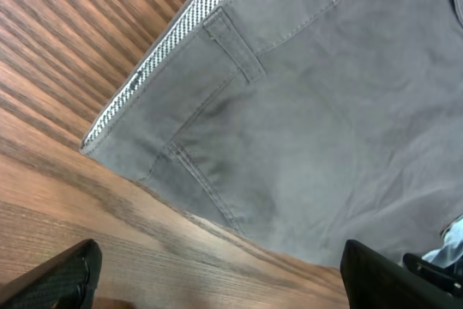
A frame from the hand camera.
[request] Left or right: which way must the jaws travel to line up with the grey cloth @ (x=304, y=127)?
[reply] right
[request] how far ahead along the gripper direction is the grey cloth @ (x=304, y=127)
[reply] ~12 cm
